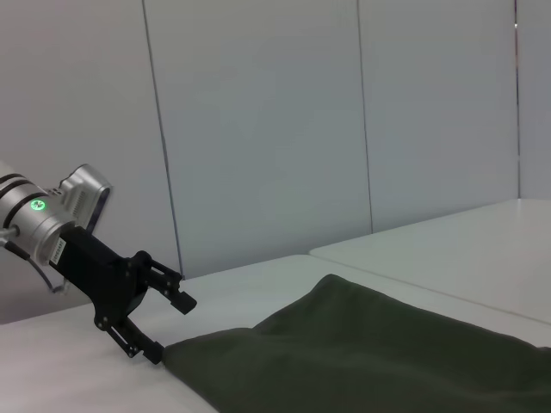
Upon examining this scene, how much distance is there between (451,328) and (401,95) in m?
0.608

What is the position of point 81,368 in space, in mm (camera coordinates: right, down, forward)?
(-204, 165, 539)

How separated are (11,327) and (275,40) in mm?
606

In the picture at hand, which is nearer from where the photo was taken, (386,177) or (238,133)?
(238,133)

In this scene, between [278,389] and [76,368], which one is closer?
[278,389]

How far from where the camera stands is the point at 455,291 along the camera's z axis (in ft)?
2.133

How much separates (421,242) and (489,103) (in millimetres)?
405

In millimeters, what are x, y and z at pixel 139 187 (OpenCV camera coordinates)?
(-229, -34, 851)

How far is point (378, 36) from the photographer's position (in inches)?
39.06

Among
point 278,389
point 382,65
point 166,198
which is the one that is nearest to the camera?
point 278,389

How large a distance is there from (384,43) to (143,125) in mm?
483

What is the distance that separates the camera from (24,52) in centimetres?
75.4

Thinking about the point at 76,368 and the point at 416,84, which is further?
the point at 416,84

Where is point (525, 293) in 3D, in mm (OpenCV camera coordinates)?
(285, 101, 614)

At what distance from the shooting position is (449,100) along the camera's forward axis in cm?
108.3

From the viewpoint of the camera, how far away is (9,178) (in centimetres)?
57.3

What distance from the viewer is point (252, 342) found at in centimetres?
52.2

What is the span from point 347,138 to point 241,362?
0.601 metres

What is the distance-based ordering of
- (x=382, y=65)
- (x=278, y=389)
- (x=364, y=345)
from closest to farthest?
(x=278, y=389) < (x=364, y=345) < (x=382, y=65)

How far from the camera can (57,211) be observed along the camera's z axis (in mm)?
561

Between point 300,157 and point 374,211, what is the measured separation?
0.202 m

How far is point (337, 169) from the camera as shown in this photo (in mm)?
1000

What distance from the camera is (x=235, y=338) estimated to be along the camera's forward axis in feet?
1.754
